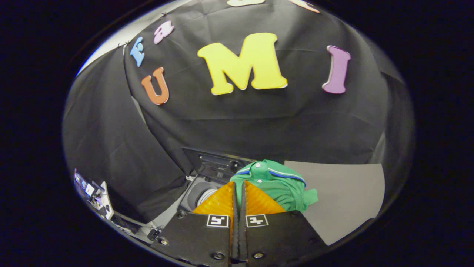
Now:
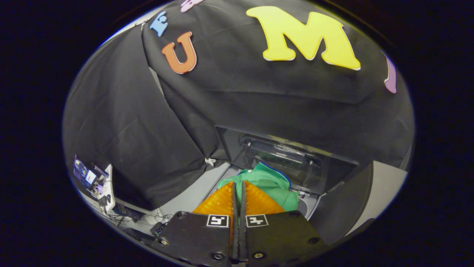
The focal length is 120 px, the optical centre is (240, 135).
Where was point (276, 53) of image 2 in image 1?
[220, 89]
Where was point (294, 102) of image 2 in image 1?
[241, 124]
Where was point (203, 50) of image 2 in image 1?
[172, 86]
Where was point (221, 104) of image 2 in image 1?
[190, 129]
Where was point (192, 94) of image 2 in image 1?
[167, 122]
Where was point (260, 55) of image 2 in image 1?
[210, 91]
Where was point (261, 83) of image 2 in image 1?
[214, 112]
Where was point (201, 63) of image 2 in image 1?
[172, 97]
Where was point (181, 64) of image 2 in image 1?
[157, 96]
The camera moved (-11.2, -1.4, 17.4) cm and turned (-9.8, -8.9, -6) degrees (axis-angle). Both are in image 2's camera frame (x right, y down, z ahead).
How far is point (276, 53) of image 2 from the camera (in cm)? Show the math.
Same point in image 1: (220, 89)
Lens distortion: too large to triangulate
Depth by eye ≈ 31.0 cm
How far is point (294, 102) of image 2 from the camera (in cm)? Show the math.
Same point in image 1: (241, 124)
Lens distortion: too large to triangulate
Depth by eye ≈ 45.9 cm
